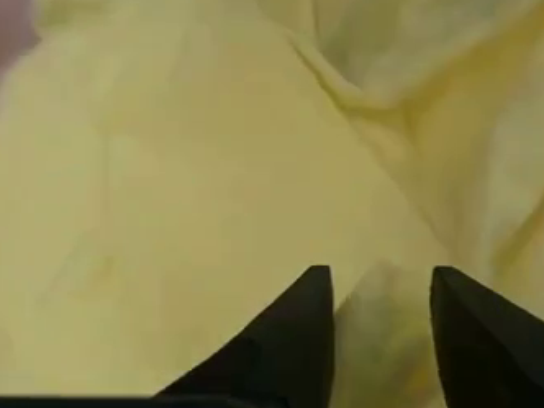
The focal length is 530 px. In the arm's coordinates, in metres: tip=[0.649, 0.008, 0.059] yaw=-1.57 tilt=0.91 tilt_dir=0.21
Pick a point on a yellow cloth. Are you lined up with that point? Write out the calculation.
Yellow cloth: at (371, 279)
Where the gripper would land if lowered straight down: (407, 347)
Offset right in the image ≈ -0.009 m
Offset up in the image ≈ 0.021 m
Image right, in the arm's axes = (cos(yaw), sin(yaw)) = (cos(-1.57), sin(-1.57)) = (0.001, -1.000)
Image up, in the arm's axes = (-sin(yaw), cos(yaw)) = (1.000, 0.001)
Move = offset right × image right + offset up × image up = -0.009 × (0.001, -1.000) + 0.021 × (1.000, 0.001) = (0.021, 0.009) m
Target = tip + move = (0.649, 0.008) + (0.021, 0.009) = (0.670, 0.017) m
Distance to move = √(0.021² + 0.009²) = 0.023 m
Lined up (within 0.02 m)? 0.023 ≥ 0.02, so no
